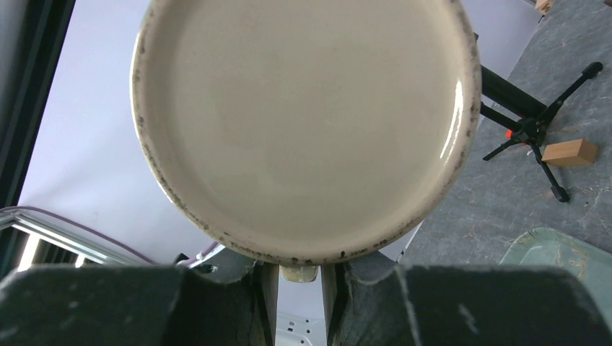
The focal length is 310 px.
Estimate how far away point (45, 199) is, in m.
0.80
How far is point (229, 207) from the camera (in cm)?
8.5
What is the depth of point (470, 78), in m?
0.08
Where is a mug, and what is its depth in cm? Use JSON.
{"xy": [307, 99], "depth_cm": 8.3}
